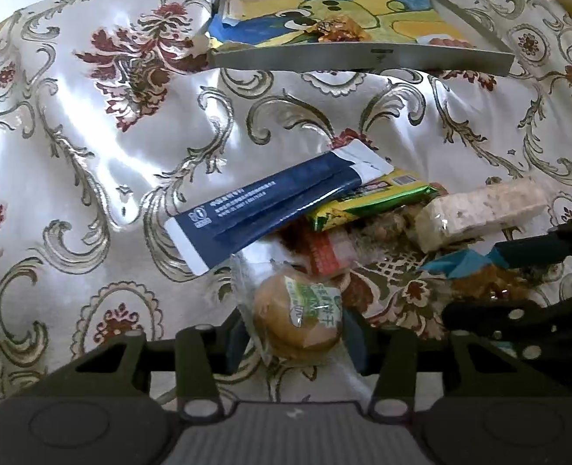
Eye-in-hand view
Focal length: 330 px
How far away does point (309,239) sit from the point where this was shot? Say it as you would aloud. twenty-three centimetres
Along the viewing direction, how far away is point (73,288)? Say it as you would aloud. nineteen centimetres
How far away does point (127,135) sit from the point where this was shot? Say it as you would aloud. twenty-five centimetres
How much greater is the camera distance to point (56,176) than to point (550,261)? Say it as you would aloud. seven centimetres
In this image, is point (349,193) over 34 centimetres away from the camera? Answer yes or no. no
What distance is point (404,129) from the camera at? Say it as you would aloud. twenty-seven centimetres
